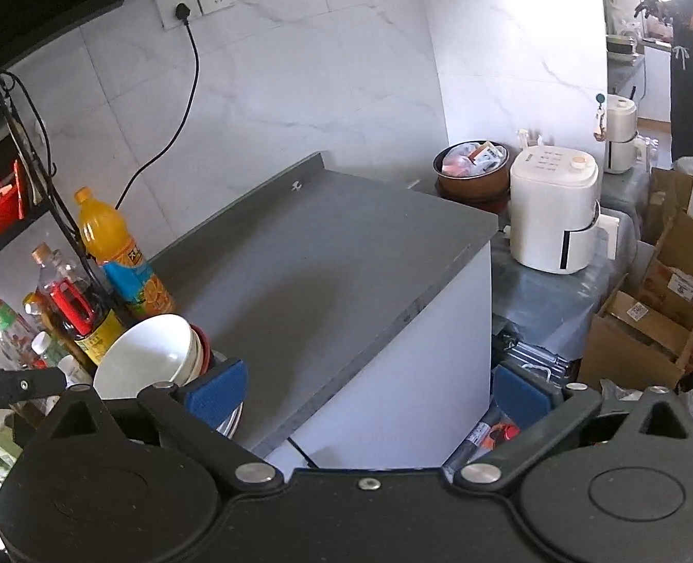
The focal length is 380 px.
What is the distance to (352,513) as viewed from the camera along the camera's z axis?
4.9cm

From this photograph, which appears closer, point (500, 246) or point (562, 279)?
point (562, 279)

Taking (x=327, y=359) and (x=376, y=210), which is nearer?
(x=327, y=359)

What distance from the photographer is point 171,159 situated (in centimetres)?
71.5

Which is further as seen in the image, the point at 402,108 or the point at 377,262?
the point at 402,108

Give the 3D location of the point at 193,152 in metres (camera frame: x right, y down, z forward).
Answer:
(-0.331, -0.272, 0.741)

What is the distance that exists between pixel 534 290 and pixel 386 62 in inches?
29.79

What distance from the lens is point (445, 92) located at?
1167 millimetres

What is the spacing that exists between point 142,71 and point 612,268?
1.141 m

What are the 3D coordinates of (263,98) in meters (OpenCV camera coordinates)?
(-0.197, -0.419, 0.796)

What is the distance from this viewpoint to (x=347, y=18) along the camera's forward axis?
841 mm

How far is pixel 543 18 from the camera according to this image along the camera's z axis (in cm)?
74.7

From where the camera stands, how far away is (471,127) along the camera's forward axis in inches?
46.42

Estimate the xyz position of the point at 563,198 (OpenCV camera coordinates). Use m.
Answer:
(0.445, -0.170, 0.683)

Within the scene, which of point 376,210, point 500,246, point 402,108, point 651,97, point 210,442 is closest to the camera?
point 210,442

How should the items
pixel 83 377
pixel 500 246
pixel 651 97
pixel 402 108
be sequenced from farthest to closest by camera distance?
pixel 651 97 > pixel 402 108 > pixel 500 246 > pixel 83 377

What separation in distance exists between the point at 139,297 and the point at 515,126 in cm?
112.1

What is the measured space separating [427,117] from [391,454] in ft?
3.366

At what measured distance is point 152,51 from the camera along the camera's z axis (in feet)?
1.928

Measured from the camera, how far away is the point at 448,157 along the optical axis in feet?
3.612

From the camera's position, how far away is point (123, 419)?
3.10 inches

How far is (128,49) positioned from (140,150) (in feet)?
0.700

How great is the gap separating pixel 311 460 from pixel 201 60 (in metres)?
0.784
